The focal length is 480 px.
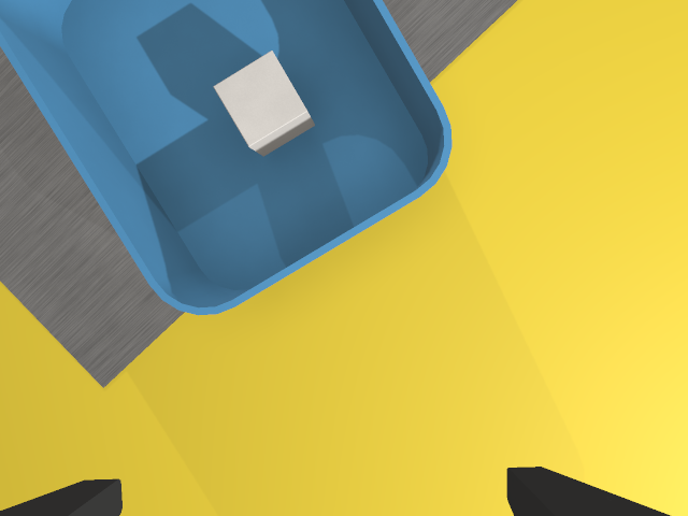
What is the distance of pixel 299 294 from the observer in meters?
0.328

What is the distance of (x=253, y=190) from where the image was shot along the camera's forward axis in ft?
1.051

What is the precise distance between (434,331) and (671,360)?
0.162 metres

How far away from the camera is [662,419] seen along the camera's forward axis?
0.321 metres

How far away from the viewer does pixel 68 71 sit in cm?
30.5

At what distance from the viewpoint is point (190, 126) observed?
1.048 ft

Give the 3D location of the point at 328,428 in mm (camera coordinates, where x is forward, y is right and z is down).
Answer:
(333, -11, 119)

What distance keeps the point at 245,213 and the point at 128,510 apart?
228mm

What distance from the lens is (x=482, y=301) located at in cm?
32.1

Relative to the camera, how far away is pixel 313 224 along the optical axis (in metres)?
0.320

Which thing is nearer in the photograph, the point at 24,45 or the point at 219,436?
the point at 24,45

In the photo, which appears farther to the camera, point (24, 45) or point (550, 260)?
point (550, 260)

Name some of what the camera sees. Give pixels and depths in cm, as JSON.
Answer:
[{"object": "cube", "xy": [264, 104], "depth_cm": 27.6}, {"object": "bin", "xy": [191, 151], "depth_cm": 32.0}]

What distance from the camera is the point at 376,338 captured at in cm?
32.7

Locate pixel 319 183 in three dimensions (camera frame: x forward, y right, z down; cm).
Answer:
(31.8, -1.6, -5.0)

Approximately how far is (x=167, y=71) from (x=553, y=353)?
1.049ft

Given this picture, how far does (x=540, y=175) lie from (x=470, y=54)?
9.2cm

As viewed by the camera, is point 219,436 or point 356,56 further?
point 219,436
